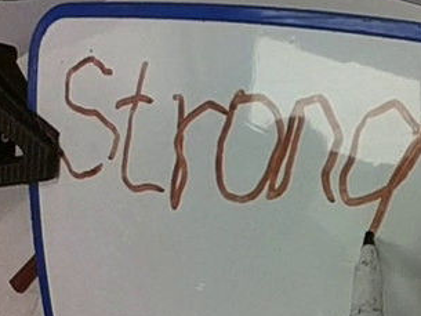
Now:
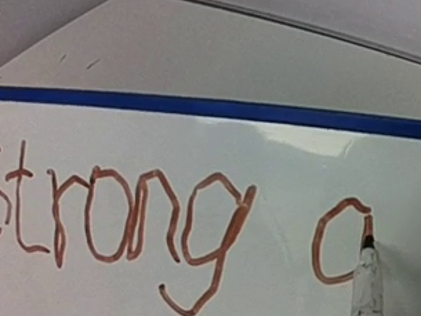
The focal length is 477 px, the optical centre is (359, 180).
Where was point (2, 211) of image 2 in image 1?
[105, 145]
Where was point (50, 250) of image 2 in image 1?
[164, 189]
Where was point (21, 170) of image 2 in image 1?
[138, 96]
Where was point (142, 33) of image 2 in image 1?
out of view
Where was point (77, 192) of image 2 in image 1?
[211, 120]
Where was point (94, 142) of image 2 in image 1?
[240, 63]
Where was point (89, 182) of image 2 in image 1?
[228, 109]
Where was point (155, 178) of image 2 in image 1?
[315, 105]
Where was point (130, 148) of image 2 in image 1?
[287, 70]
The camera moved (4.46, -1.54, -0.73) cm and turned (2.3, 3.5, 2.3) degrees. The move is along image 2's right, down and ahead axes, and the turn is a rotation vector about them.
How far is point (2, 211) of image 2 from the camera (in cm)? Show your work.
Same point in image 1: (105, 145)
Lens distortion: too large to triangulate
Estimated depth ≈ 15.7 cm
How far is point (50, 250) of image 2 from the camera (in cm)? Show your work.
Same point in image 1: (164, 189)
Lens distortion: too large to triangulate
Estimated depth ≈ 15.8 cm
